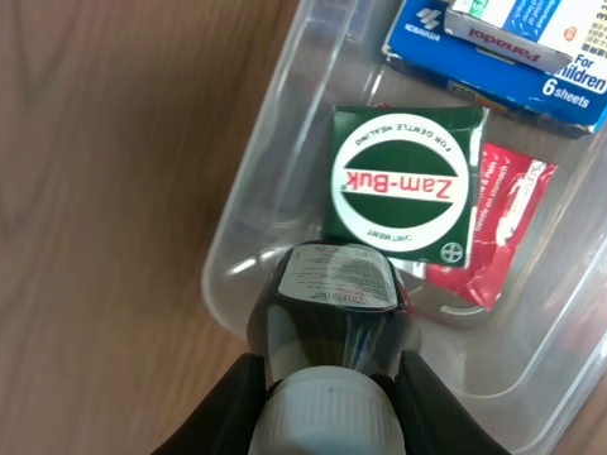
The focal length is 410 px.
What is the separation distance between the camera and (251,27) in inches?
9.89

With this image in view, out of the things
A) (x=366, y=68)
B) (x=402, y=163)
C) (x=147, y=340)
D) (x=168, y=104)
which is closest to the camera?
(x=402, y=163)

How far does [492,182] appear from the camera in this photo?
0.586ft

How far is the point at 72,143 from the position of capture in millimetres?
307

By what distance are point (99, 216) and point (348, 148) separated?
21.4 cm

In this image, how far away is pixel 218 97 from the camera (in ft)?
0.862

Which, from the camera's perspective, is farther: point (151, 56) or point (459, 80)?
point (151, 56)

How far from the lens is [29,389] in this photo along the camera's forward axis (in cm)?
34.5

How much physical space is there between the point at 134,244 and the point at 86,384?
124 millimetres

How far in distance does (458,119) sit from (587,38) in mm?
64

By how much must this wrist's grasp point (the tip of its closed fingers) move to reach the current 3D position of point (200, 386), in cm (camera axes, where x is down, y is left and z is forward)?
(7.6, 7.4, 19.0)

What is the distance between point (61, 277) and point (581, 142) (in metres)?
0.357

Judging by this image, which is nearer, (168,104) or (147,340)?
(168,104)

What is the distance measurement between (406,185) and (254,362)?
0.106 metres

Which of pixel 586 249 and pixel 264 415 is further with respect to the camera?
pixel 586 249

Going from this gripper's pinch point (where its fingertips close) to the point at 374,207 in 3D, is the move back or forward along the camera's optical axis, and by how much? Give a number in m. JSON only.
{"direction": "forward", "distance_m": 0.076}

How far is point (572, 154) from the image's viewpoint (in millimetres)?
198

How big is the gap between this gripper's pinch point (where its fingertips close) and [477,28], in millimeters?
151

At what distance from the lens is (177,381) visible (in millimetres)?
292

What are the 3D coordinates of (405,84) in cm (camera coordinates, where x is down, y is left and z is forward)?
(-7.8, -5.6, 22.2)

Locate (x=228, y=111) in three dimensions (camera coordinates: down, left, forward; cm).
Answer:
(-7.3, 4.7, 26.1)

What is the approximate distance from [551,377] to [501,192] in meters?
0.107

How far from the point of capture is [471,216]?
162 millimetres

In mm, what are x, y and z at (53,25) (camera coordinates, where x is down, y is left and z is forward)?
(-148, 182, 305)

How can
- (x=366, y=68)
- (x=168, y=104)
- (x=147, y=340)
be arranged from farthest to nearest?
(x=147, y=340), (x=168, y=104), (x=366, y=68)

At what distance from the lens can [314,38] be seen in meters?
0.238

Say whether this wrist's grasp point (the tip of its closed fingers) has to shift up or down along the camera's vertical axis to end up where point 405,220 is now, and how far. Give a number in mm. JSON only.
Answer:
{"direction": "up", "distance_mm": 37}
